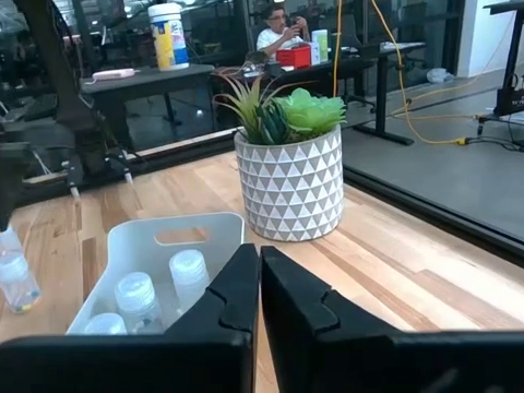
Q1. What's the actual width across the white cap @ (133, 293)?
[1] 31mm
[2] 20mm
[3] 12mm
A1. 1

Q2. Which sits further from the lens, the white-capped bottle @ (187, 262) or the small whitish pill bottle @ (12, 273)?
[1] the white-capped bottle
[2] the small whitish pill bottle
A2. 2

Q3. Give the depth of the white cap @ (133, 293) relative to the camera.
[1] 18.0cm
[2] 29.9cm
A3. 2

